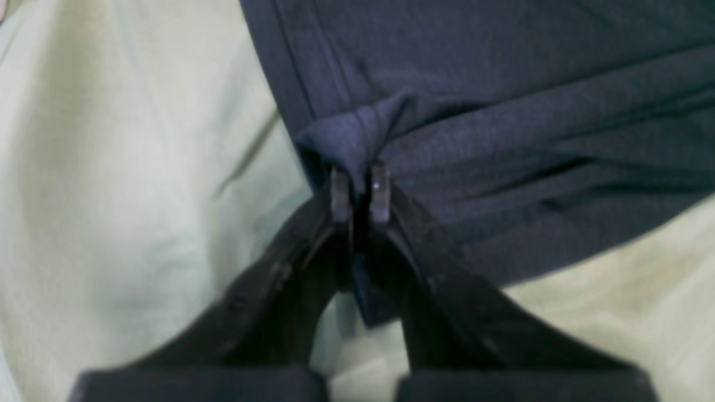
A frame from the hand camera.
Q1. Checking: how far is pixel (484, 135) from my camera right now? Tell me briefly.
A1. Depth: 5.5 in.

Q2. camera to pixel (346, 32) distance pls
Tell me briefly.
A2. The depth is 5.9 in.

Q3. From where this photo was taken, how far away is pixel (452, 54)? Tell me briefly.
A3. I'd estimate 6.0 in.

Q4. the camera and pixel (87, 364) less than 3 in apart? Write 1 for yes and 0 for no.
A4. 0

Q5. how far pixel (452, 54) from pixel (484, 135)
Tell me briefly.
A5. 1.8 in or so.

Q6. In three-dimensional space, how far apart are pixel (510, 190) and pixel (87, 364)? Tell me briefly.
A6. Straight line: 8.6 in.

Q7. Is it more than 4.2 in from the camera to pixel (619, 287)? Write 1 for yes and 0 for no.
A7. 1

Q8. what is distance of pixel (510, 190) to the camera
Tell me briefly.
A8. Roughly 5.7 in.

